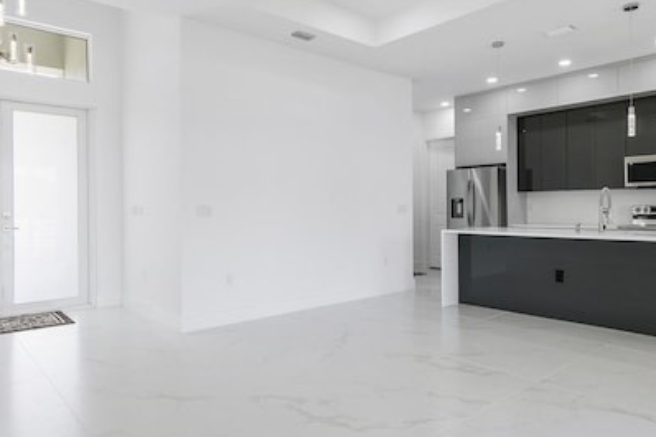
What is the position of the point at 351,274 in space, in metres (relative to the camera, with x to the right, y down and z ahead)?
(0.31, 0.69, 6.14)

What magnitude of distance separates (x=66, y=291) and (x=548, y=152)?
6.49 metres

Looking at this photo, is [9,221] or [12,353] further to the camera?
[9,221]

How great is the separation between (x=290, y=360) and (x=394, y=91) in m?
4.23

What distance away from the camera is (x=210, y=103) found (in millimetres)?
4874

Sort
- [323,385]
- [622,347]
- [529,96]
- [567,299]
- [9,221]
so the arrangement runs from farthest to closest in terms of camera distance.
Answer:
[529,96]
[9,221]
[567,299]
[622,347]
[323,385]

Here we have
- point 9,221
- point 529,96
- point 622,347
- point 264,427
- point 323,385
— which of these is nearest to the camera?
point 264,427

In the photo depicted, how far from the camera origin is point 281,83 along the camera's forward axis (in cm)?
542

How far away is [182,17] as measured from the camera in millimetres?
4659

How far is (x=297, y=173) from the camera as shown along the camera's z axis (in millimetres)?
5575

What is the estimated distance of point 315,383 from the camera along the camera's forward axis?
3.22 metres

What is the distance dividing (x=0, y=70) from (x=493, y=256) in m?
5.67

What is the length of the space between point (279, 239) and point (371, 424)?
3.05 metres

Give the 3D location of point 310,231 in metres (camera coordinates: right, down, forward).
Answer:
(-0.19, 0.15, 5.71)

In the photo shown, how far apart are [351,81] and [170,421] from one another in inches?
181

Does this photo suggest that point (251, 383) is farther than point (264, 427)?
Yes

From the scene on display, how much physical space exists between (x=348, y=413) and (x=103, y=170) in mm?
4675

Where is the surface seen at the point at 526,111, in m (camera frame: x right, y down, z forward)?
(2.80, -1.51, 6.82)

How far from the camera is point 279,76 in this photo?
540cm

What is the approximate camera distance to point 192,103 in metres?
4.76

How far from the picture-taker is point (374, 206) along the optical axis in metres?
6.42

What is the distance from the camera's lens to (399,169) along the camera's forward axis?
266 inches

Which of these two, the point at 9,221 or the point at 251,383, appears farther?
the point at 9,221
